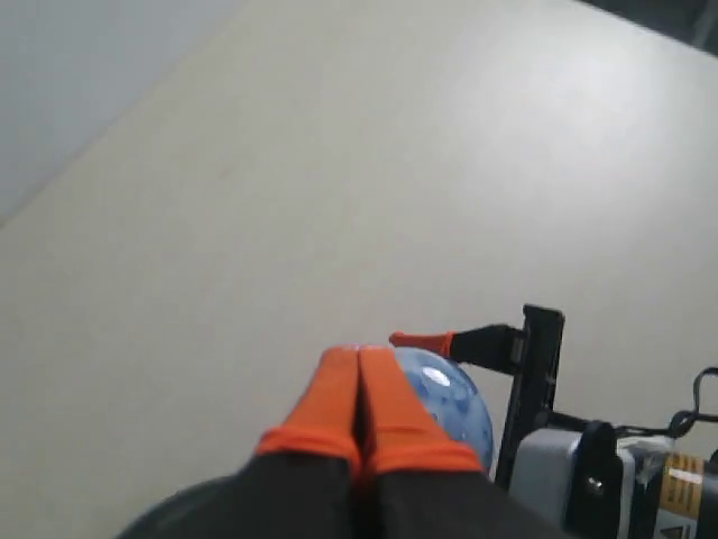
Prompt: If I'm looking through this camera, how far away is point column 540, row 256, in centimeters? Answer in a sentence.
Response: Point column 540, row 256 is at a depth of 53.3 centimeters.

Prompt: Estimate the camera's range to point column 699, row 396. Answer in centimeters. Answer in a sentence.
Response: Point column 699, row 396 is at a depth of 47.5 centimeters.

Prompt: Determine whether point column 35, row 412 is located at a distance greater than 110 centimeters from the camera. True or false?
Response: False

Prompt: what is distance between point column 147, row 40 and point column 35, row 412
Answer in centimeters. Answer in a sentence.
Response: The vector from point column 147, row 40 to point column 35, row 412 has a length of 37.3 centimeters.

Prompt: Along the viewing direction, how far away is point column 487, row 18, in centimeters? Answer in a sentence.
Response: Seen from the camera, point column 487, row 18 lies at a depth of 69.9 centimeters.

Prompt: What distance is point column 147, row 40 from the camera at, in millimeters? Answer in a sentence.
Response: Point column 147, row 40 appears at a camera distance of 581 millimeters.

